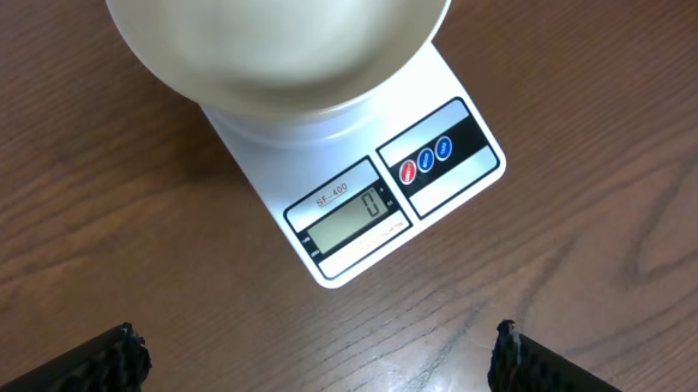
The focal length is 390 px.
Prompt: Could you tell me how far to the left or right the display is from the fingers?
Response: For the display: 28 mm to the right.

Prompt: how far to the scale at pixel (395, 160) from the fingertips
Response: Close to 181 mm.

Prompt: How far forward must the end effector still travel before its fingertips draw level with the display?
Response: That'd be 160 mm.

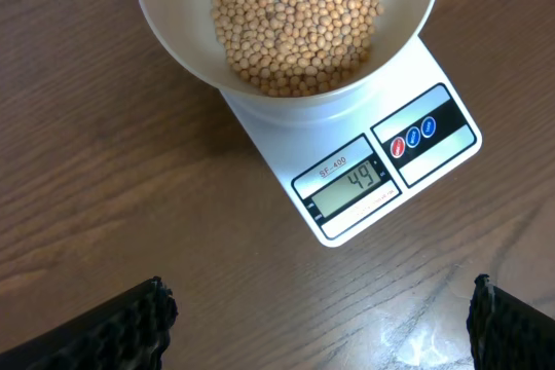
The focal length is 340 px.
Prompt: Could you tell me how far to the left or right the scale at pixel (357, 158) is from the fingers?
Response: For the scale at pixel (357, 158): 25 mm to the right.

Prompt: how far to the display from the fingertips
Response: Close to 165 mm.

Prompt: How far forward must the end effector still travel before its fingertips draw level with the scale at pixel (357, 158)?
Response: That'd be 165 mm.

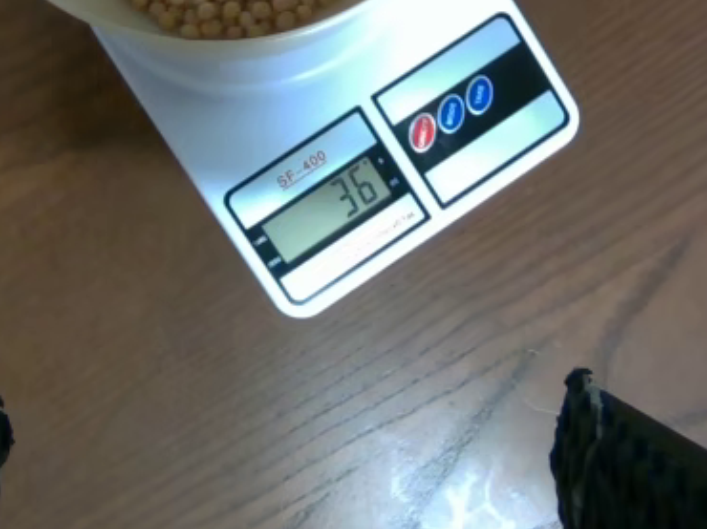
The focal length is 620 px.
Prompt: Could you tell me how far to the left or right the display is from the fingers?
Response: For the display: 29 mm to the right.

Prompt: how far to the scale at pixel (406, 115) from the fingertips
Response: Close to 181 mm.

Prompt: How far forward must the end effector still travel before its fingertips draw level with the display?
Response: That'd be 159 mm.

